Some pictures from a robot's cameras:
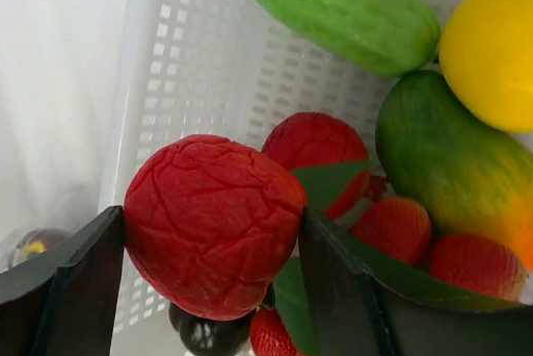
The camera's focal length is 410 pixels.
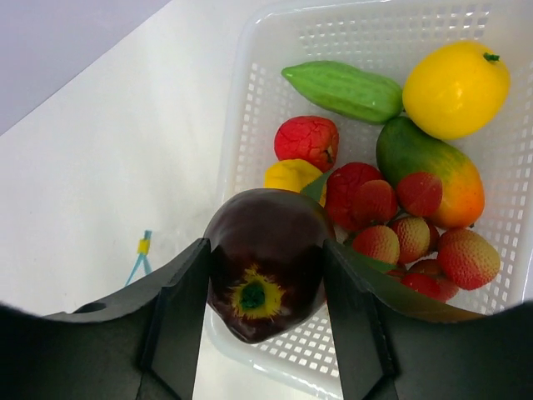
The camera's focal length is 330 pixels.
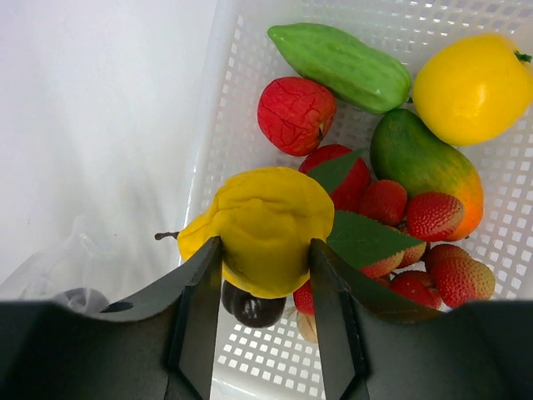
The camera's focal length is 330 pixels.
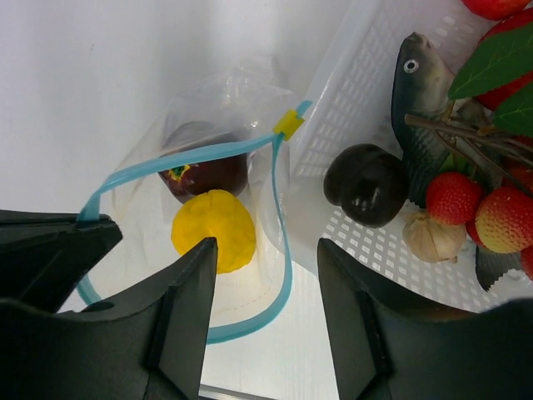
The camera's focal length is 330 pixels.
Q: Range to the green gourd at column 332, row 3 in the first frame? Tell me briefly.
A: 224 millimeters or so.
